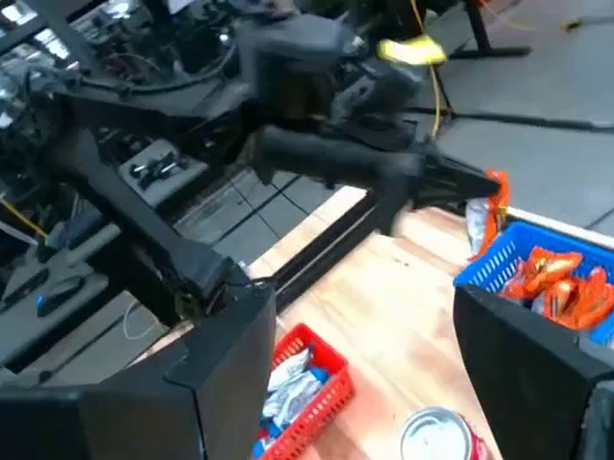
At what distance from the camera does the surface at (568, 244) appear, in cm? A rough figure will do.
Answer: 42 cm, roughly.
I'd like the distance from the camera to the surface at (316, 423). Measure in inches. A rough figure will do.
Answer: Looks like 18 in.
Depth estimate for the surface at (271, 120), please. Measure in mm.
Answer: About 337 mm from the camera.
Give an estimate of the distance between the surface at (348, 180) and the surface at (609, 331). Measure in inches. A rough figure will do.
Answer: Roughly 11 in in a straight line.
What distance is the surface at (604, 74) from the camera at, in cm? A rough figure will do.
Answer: 216 cm, roughly.
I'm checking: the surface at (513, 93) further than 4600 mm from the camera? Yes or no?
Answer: No.
